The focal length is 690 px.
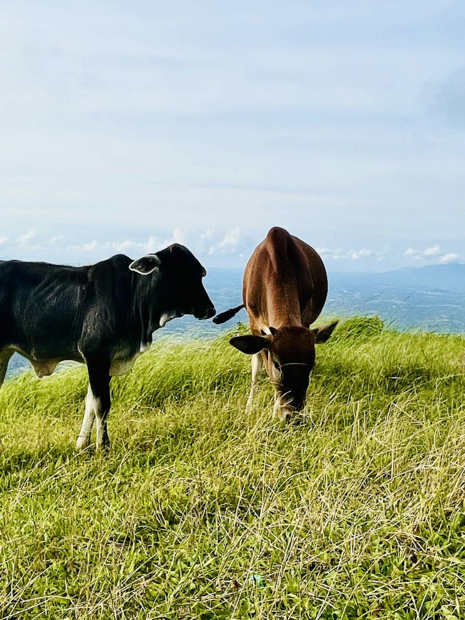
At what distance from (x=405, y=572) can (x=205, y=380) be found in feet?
15.0

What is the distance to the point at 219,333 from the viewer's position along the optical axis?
10228mm

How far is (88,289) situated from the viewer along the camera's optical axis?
5.69m

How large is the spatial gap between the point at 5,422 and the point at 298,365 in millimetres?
3281

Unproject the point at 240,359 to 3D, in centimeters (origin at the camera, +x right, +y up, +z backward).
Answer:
(10, -62, -871)

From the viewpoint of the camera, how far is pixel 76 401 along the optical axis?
7.84m

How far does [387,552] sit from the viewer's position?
396 centimetres

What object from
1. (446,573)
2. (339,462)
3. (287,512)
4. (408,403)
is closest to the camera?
(446,573)

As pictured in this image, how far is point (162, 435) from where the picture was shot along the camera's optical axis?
629 cm

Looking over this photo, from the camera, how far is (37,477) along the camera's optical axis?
5503 mm

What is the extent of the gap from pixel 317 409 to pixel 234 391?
4.40 ft

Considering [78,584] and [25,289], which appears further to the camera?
[25,289]

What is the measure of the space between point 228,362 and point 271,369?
254 centimetres

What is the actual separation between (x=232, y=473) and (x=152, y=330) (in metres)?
1.35

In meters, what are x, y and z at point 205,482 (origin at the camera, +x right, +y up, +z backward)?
(-0.20, -1.24, -5.01)

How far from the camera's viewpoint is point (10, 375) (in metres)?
9.05

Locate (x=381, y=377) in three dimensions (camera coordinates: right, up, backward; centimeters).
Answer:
(185, -83, -860)

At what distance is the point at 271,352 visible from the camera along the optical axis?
5.92 metres

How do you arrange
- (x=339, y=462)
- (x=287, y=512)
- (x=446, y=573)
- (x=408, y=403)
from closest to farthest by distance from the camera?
(x=446, y=573)
(x=287, y=512)
(x=339, y=462)
(x=408, y=403)

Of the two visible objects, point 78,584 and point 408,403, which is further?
point 408,403

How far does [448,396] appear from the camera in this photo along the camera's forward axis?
7826mm

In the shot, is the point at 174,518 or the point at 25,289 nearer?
the point at 174,518

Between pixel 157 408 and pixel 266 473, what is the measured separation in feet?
8.06
